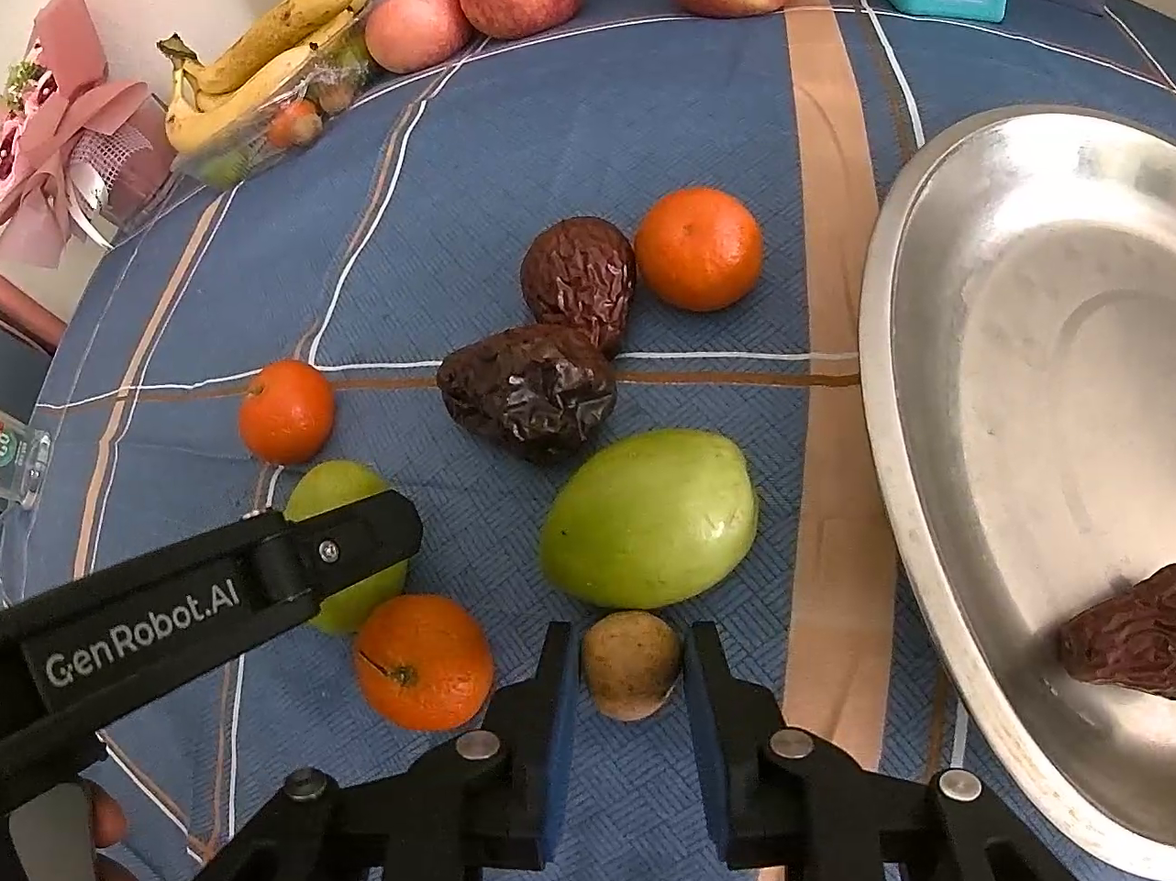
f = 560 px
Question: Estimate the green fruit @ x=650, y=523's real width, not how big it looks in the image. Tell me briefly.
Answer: Best guess: 4.9 cm.

